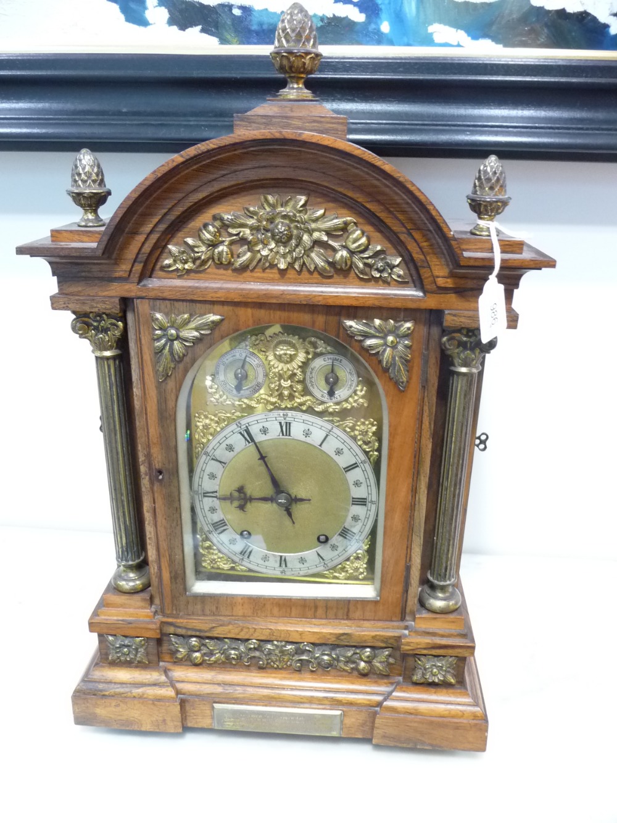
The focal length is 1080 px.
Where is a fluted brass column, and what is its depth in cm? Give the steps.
Location: (454, 467)
Opposite edges: (439, 610), (469, 328)
Size in pixels = sqrt((469 - 439)^2 + (610 - 328)^2) = 284 px
Physical size ≈ 26.1 cm
Depth = focal length * physical size / size in pixels = 1080 * 26.1 / 284 = 99.3 cm
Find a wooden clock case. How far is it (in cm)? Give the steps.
Location: (414, 462)
Opposite edges: (266, 106), (305, 728)
Size in pixels = sqrt((305 - 266)^2 + (728 - 106)^2) = 623 px
Physical size ≈ 57.0 cm
Depth = focal length * physical size / size in pixels = 1080 * 57.0 / 623 = 98.8 cm
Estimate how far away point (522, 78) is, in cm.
109.7
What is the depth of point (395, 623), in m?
1.049
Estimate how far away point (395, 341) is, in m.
0.949
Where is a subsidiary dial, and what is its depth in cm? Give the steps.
Location: (240, 373)
Opposite edges: (216, 365), (265, 382)
Size in pixels = sqrt((265 - 216)^2 + (382 - 365)^2) = 52 px
Physical size ≈ 4.7 cm
Depth = focal length * physical size / size in pixels = 1080 * 4.7 / 52 = 97.6 cm
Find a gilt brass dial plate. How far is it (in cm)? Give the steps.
Location: (281, 466)
Opposite edges: (276, 325), (286, 594)
Size in pixels = sqrt((286 - 276)^2 + (594 - 325)^2) = 269 px
Physical size ≈ 25.4 cm
Depth = focal length * physical size / size in pixels = 1080 * 25.4 / 269 = 102.0 cm
